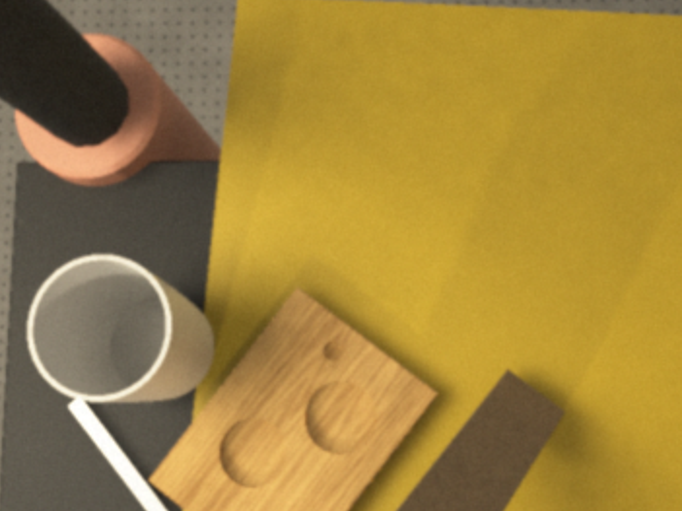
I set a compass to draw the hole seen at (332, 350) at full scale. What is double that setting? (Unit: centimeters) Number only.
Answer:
1
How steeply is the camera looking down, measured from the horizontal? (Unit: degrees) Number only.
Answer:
77
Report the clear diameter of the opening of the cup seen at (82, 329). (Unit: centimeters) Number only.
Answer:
7
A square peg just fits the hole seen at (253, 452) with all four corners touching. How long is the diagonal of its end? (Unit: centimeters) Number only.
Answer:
4
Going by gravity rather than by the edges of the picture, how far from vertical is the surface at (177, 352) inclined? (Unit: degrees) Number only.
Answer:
2
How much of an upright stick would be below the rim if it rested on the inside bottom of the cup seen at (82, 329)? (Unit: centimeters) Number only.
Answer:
9
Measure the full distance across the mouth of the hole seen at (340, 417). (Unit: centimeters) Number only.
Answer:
4
